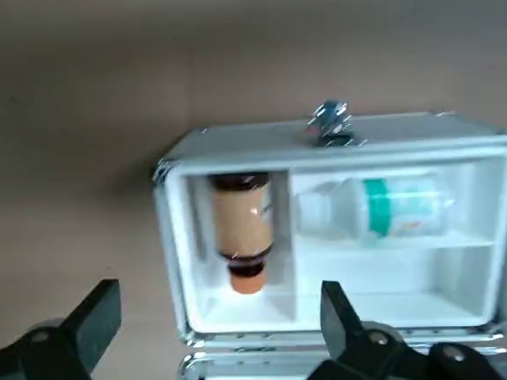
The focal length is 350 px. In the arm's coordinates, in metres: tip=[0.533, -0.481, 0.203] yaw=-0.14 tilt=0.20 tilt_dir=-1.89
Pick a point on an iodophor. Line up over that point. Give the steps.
Iodophor: at (245, 218)
Going straight down, the gripper lands at: (235, 210)
Error right in the picture ≈ 0.007 m
Error up in the picture ≈ -0.006 m
Picture right, in the arm's axes = (cos(yaw), sin(yaw)) = (cos(-0.14), sin(-0.14)) = (0.990, -0.140)
Picture up, in the arm's axes = (-sin(yaw), cos(yaw)) = (0.140, 0.990)
Move = error right × picture right + error up × picture up = 0.007 × (0.990, -0.140) + (-0.006) × (0.140, 0.990) = (0.006, -0.007) m
Target = tip + move = (0.533, -0.481) + (0.006, -0.007) = (0.539, -0.488) m
Distance to move = √(0.006² + (-0.007)²) = 0.009 m
Lined up already (within 0.02 m)? 0.009 < 0.02, so yes
